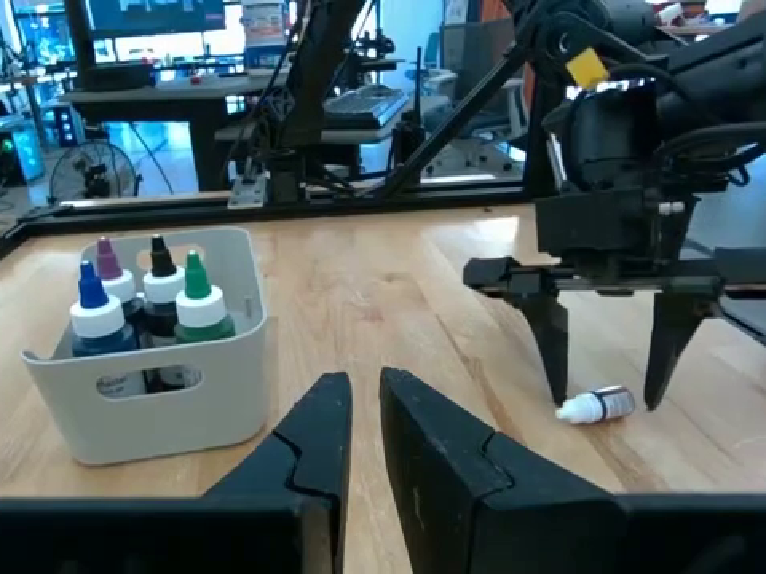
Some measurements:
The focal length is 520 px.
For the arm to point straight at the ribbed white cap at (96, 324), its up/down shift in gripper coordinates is 56 mm down.
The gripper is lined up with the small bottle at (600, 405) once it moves 167 mm to the right and 118 mm down.
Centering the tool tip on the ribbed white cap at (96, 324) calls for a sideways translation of 127 mm to the left.
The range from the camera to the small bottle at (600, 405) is 317 mm.
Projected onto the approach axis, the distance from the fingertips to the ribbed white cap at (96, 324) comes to 160 mm.
